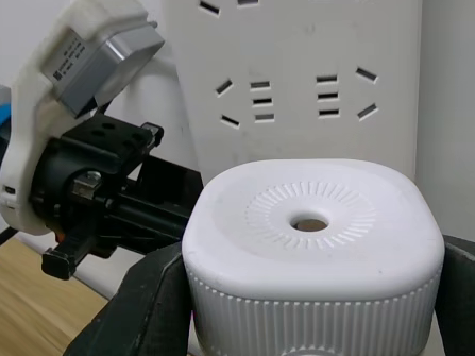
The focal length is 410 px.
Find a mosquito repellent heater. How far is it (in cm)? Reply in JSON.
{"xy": [311, 272], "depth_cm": 7.7}
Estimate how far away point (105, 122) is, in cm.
19.6
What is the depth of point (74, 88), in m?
0.164
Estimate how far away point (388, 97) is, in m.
0.133
